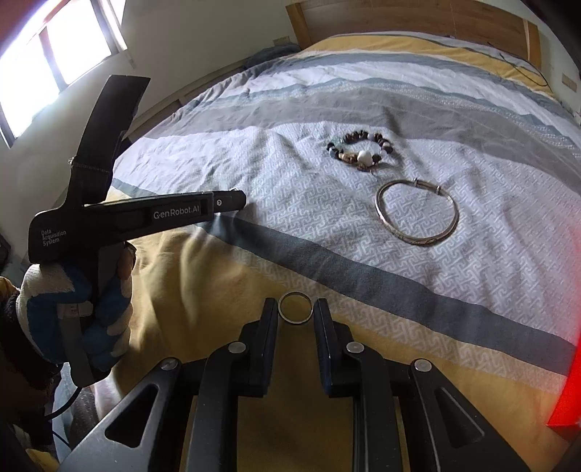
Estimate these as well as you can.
how far away is the point at <435, 230> from the camera in this shot
A: 138 mm B: 210 mm

A

How much distance lies between the point at <435, 230> and the point at <262, 99>, point to point?
A: 497 mm B: 1091 mm

A

What's the camera's distance to the point at <300, 149>?
A: 144 mm B: 239 mm C: 657 mm D: 396 mm

B

Using depth, how far is the point at <300, 149> from the point at <161, 303>?
A: 130 mm B: 212 mm

B

Give me the range from the camera to the point at <161, 303>.
A: 318 mm B: 155 mm

B

